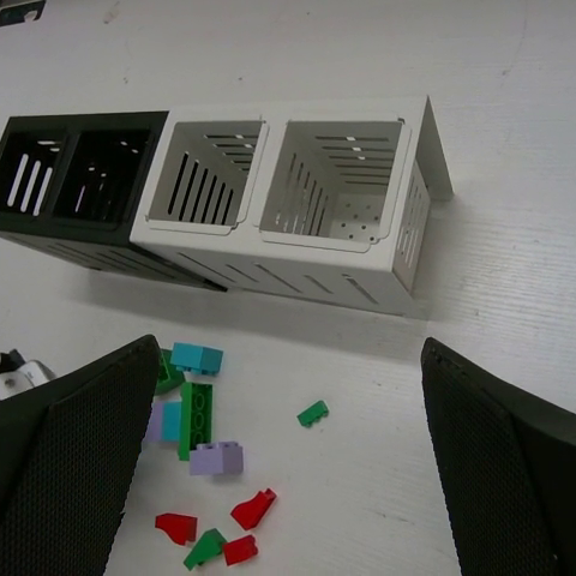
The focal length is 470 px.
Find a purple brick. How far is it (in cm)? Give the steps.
Location: (214, 459)
Edges: (190, 458), (243, 458)
Span in the image = 243 - 190 = 53 px
Actual span: about 4.3 cm
Depth = focal length * actual span / span in the image = 470 * 4.3 / 53 = 38.1 cm
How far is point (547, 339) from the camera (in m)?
0.327
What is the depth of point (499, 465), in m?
0.088
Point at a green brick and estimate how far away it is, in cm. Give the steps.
Location: (197, 395)
Edges: (194, 448), (196, 385)
Span in the image = sqrt((196 - 194)^2 + (448 - 385)^2) = 63 px
Actual span: about 5.3 cm
Depth = focal length * actual span / span in the image = 470 * 5.3 / 63 = 39.5 cm
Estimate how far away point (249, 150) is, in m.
0.352
